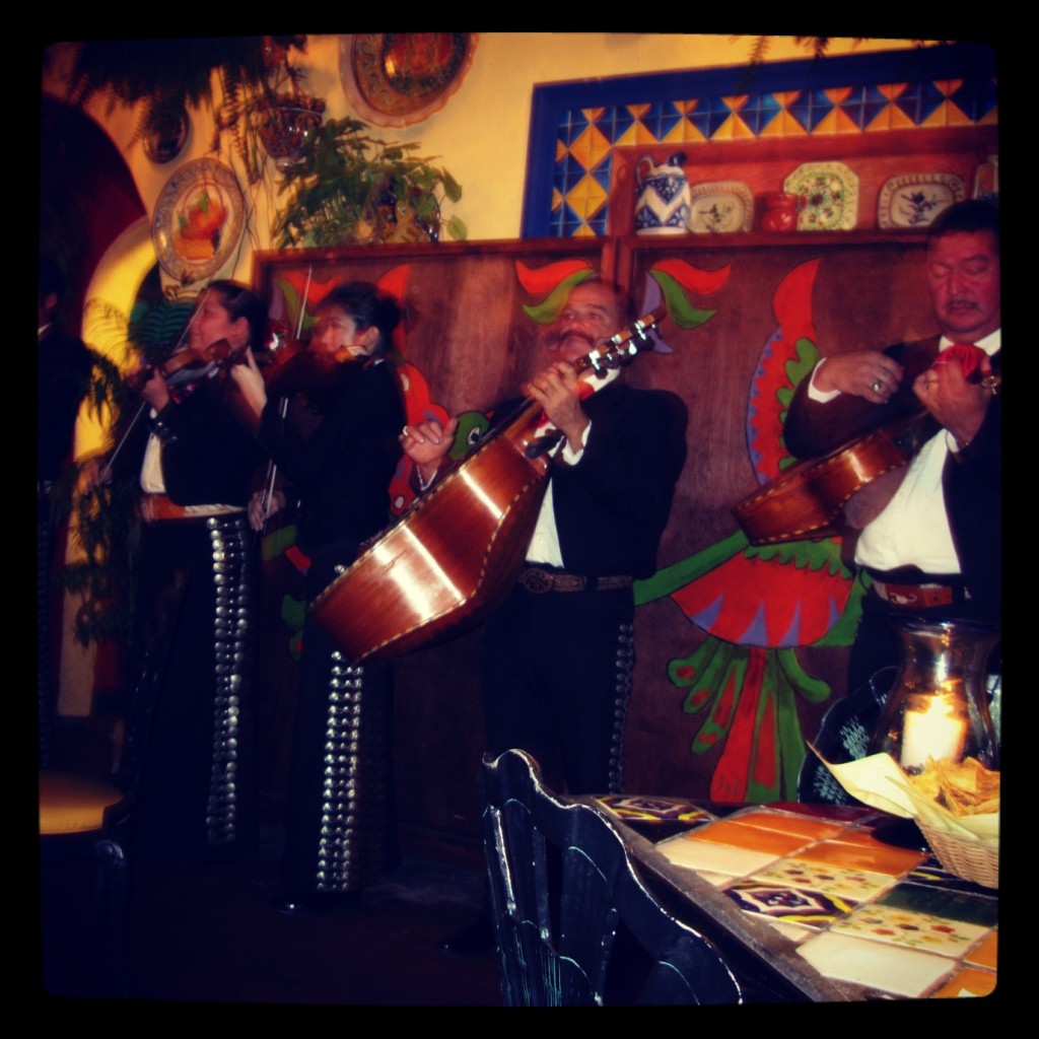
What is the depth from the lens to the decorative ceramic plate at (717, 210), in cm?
243.9
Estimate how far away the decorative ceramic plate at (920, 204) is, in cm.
225.0
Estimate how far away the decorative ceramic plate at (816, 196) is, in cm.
234.0
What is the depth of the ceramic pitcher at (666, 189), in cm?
244.1
